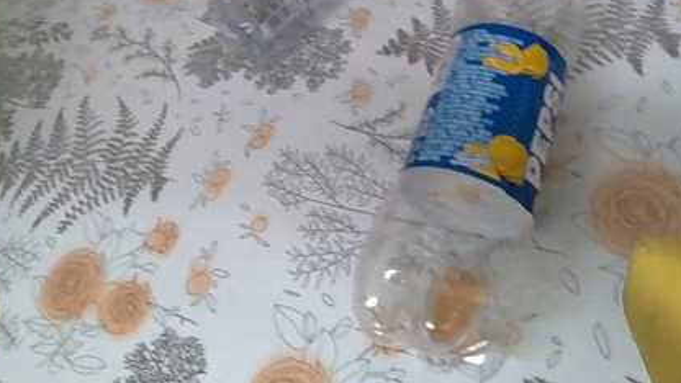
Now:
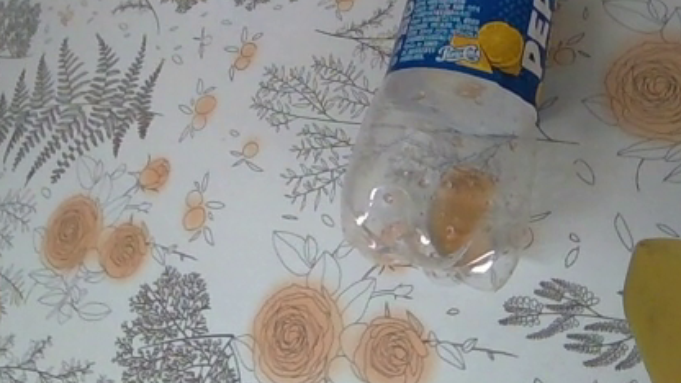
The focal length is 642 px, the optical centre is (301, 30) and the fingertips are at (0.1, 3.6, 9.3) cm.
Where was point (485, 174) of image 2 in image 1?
[480, 273]
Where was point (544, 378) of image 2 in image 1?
out of view
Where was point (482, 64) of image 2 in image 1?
[491, 172]
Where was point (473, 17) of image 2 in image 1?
[487, 129]
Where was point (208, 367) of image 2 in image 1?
out of view
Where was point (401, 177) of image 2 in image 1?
[413, 265]
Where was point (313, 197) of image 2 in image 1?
[316, 276]
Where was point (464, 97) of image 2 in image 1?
[473, 199]
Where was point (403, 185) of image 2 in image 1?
[414, 272]
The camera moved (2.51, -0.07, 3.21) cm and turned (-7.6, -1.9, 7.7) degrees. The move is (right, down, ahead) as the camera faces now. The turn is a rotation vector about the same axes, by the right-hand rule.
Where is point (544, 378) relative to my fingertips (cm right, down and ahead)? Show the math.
Same point in image 1: out of view, so can't triangulate
Depth ~ 21.0 cm
Right of the camera ~ 8.1 cm
Down from the camera ~ 11.6 cm
Offset = (right, down, depth) - fingertips = (8.1, 11.6, 21.0) - (0.1, 3.6, 9.3) = (8.0, 8.0, 11.7) cm
Would the fingertips close on that exact spot? no
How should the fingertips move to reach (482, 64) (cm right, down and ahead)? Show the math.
Same point in image 1: (491, 172)
Lens distortion: small
With the camera's turn undone = (491, 172) rotated by (7.6, 1.9, -7.7) degrees = (522, 58)
Disparity in x = 522 - 482 = 40 px
Pixels from centre = 522 - 301 = 221 px
Depth = (focal length * move right - pixels from centre * move ahead) / disparity = (642 * 2.51 - 221 * 3.21) / 40 = (1611.42 - 709.41) / 40 = 902.01 / 40 = 22.6 cm
Right of the camera = (x - centre x) * depth / focal length = (482 - 301) * 22.6 / 642 = 6.4 cm
Down from the camera = (y - centre y) * depth / focal length = (64 - 30) * 22.6 / 642 = 1.2 cm
Offset = (right, down, depth) - fingertips = (6.4, 1.2, 22.6) - (0.1, 3.6, 9.3) = (6.3, -2.4, 13.3) cm
Would the fingertips close on that exact spot? no
